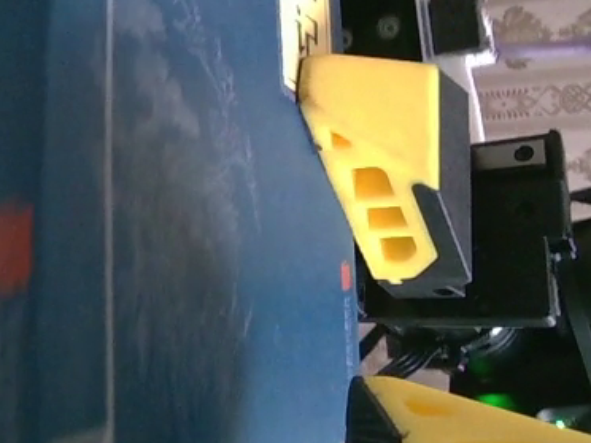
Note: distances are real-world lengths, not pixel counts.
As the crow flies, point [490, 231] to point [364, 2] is ten centimetres.
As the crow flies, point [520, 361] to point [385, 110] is seventeen centimetres.
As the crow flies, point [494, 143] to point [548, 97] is fifty-two centimetres.
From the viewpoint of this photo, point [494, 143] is twenty-one centimetres away.
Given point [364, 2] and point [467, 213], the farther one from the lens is point [364, 2].
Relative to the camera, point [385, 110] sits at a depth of fourteen centimetres.
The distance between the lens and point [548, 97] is sixty-seven centimetres.
